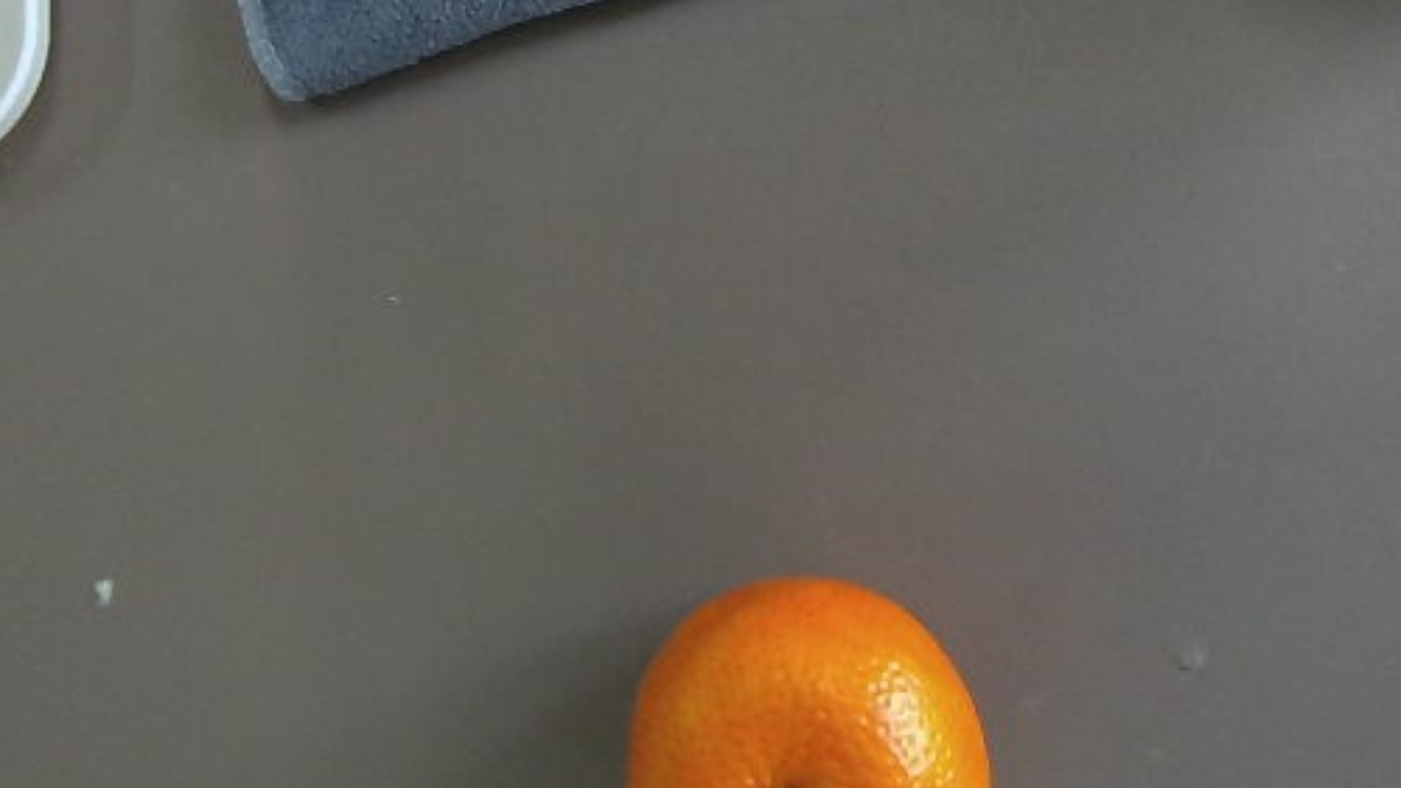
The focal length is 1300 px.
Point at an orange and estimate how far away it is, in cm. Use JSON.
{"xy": [805, 738], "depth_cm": 23.5}
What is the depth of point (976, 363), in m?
0.295
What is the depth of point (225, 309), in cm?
31.8
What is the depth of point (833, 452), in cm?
29.6
